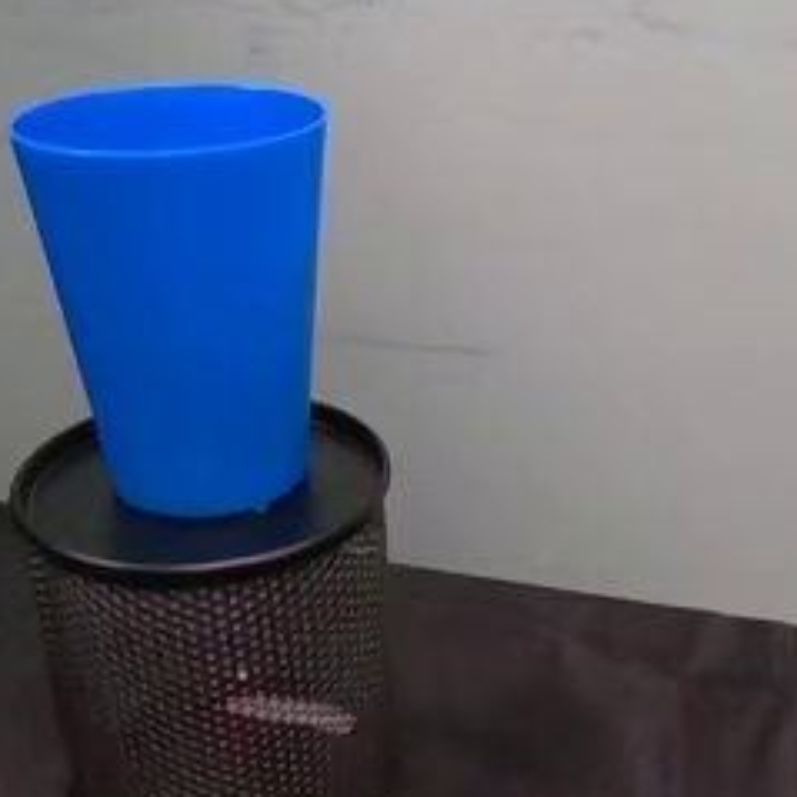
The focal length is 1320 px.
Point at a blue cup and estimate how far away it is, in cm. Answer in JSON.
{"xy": [171, 195], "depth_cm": 24.0}
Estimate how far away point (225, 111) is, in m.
0.292
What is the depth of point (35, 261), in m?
0.773
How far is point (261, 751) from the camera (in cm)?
29.0
